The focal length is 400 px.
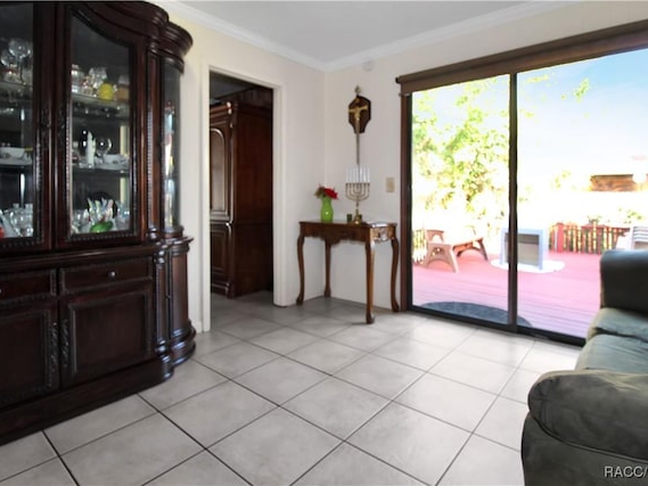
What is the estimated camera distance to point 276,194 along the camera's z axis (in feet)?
13.2

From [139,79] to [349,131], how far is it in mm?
2291

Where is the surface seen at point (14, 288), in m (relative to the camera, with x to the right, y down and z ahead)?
(-1.40, 0.21, 1.80)

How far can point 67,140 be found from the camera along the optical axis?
6.54ft

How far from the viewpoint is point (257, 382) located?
236 cm

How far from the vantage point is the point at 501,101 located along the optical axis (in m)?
3.24

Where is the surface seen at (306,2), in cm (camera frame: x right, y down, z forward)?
(-13, -178, 295)

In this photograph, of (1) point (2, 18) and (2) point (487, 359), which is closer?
(1) point (2, 18)

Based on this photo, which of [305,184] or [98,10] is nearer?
[98,10]

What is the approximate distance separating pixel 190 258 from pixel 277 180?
1235 mm

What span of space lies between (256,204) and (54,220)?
2748mm

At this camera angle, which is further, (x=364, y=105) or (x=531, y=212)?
(x=364, y=105)

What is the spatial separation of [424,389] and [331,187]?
2.57 meters

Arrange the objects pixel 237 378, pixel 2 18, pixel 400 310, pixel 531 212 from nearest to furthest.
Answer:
pixel 2 18 < pixel 237 378 < pixel 531 212 < pixel 400 310

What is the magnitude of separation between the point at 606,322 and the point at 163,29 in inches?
117

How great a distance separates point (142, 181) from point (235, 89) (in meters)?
2.87

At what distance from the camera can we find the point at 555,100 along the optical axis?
305 centimetres

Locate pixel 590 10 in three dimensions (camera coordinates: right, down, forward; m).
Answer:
(1.86, -1.62, 2.77)

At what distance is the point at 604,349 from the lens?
5.65ft

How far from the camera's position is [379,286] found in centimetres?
403

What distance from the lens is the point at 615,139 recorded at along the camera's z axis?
9.20ft

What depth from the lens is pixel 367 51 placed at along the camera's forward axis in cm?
390

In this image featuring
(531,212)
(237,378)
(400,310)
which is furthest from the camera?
(400,310)
